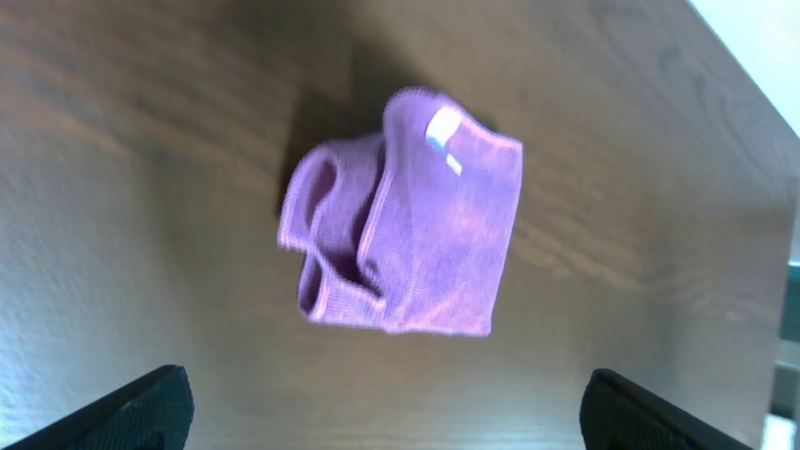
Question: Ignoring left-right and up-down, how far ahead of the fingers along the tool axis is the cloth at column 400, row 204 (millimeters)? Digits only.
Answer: 128

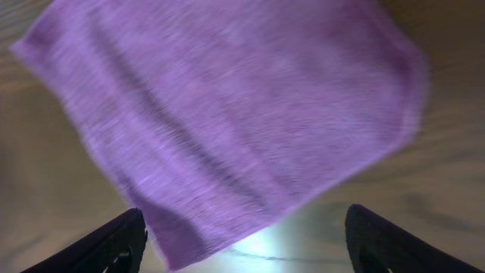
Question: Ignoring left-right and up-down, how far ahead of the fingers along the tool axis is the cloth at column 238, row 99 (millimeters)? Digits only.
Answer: 141

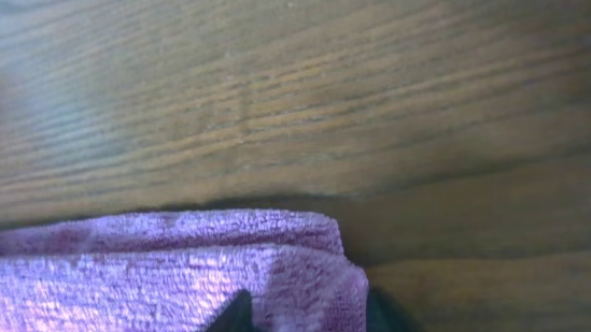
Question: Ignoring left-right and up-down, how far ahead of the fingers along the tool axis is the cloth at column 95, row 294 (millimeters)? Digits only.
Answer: 37

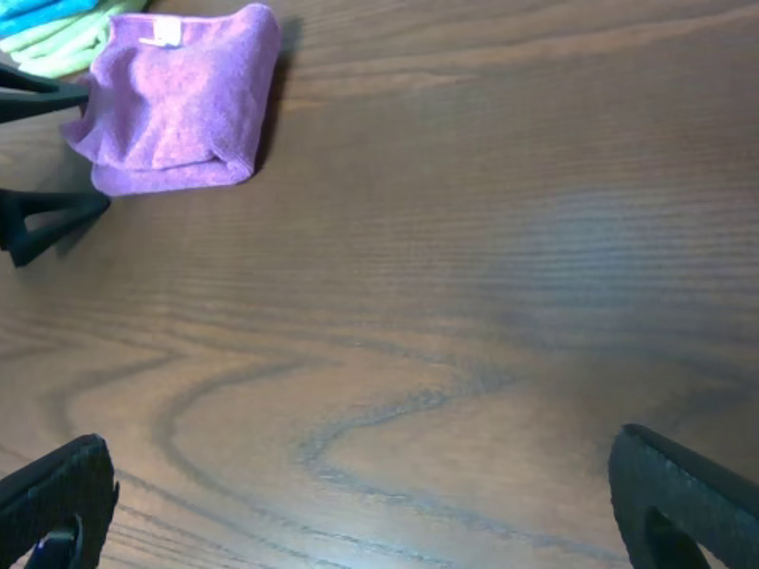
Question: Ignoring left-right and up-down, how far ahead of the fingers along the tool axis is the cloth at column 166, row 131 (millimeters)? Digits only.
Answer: 276

